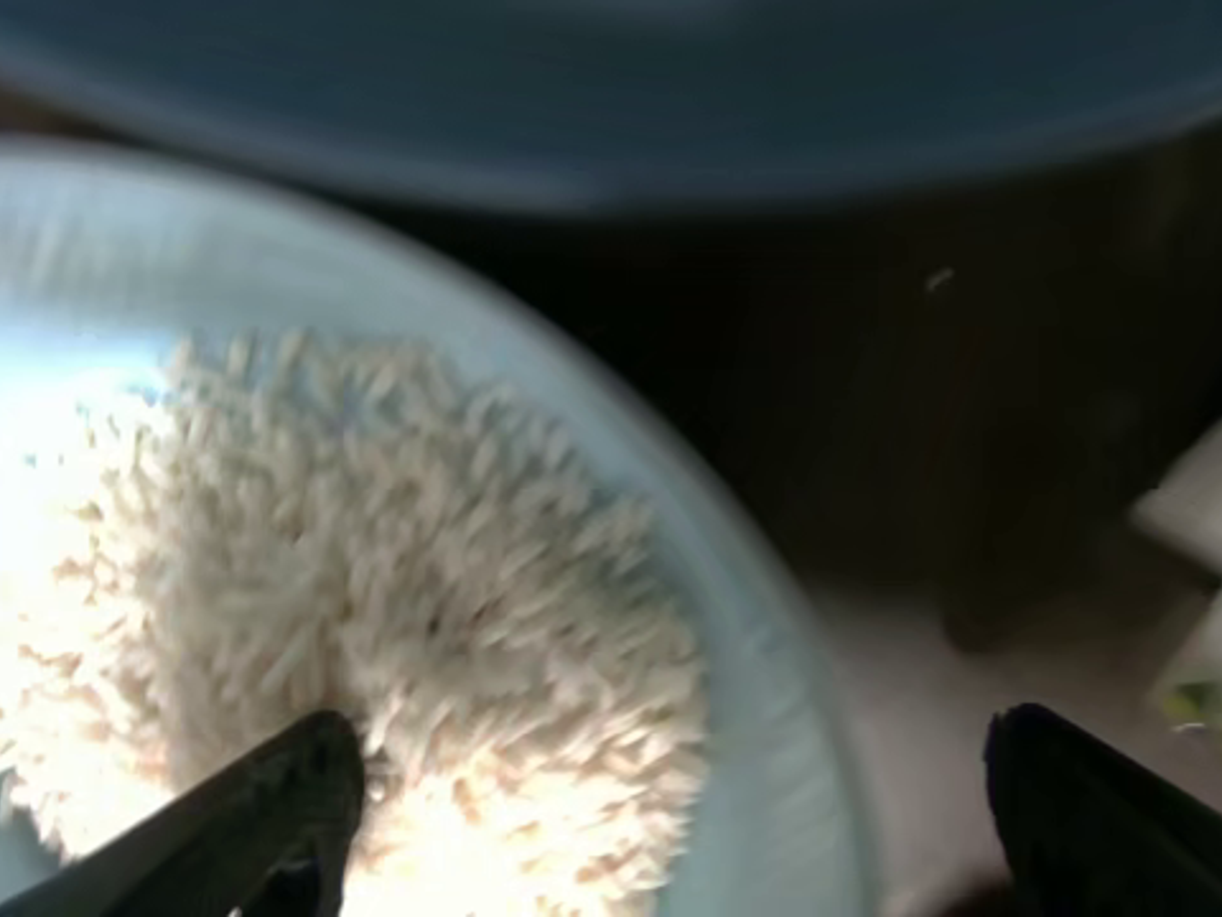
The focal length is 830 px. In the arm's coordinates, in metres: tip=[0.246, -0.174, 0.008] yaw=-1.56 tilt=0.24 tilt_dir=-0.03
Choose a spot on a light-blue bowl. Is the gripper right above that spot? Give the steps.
Light-blue bowl: at (54, 253)
Going straight down, the gripper lands at: (668, 744)
Error right in the picture ≈ -0.064 m
Error up in the picture ≈ 0.056 m
Picture right, in the arm's axes = (cos(yaw), sin(yaw)) = (cos(-1.56), sin(-1.56)) = (0.011, -1.000)
Picture up, in the arm's axes = (-sin(yaw), cos(yaw)) = (1.000, 0.011)
Move = error right × picture right + error up × picture up = -0.064 × (0.011, -1.000) + 0.056 × (1.000, 0.011) = (0.055, 0.065) m
Goal = tip + move = (0.246, -0.174) + (0.055, 0.065) = (0.301, -0.109) m
Distance to move = √(0.055² + 0.065²) = 0.085 m
Lined up (within 0.02 m)? 0.085 ≥ 0.02, so no
